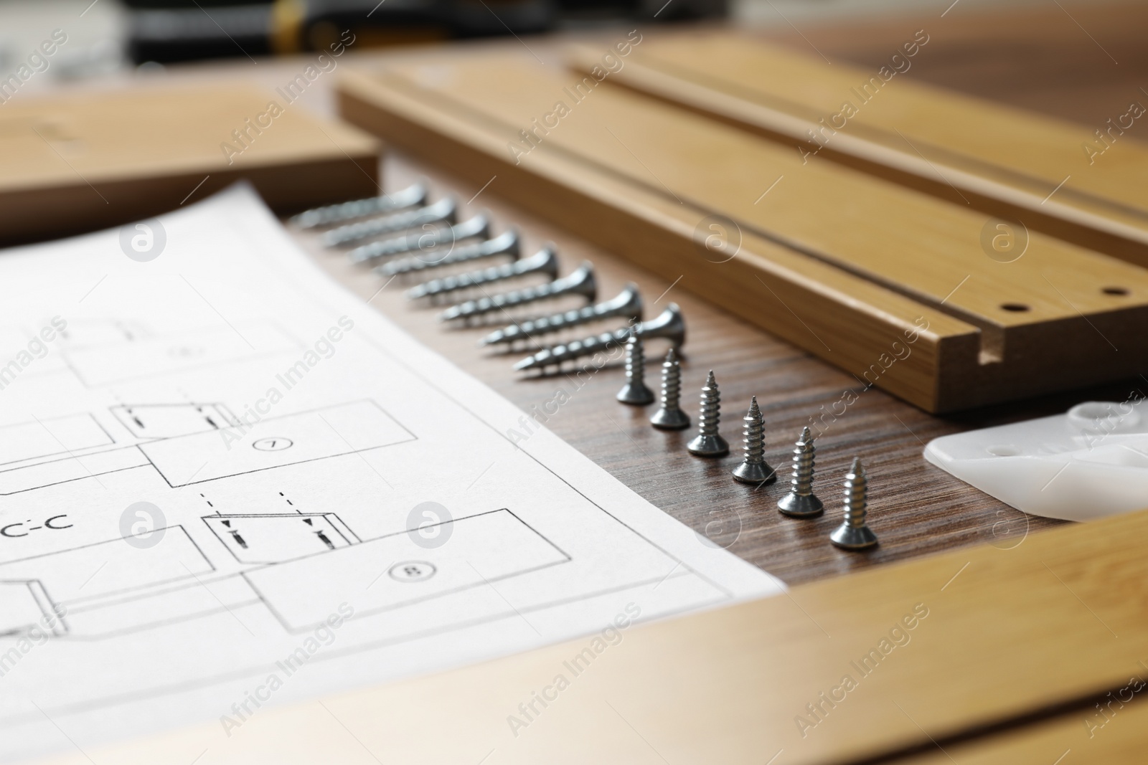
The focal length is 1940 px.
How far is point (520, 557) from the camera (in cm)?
30.0
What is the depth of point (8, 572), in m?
0.298
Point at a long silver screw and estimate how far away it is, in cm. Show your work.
Pixel: (611, 340)
Edges: (514, 366), (684, 320)
Size in pixels = sqrt((684 - 514)**2 + (366 - 320)**2) = 176 px
Real size ~ 3.4 cm
Distance from the camera = focal length * real size / size in pixels = 1940 * 3.4 / 176 = 37.5 cm
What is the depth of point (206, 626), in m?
0.283
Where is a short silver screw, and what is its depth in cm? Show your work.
Pixel: (801, 482)
Edges: (799, 518), (806, 428)
Size in pixels = sqrt((806 - 799)**2 + (518 - 428)**2) = 90 px
Real size ~ 1.4 cm
Distance from the camera = focal length * real size / size in pixels = 1940 * 1.4 / 90 = 30.2 cm
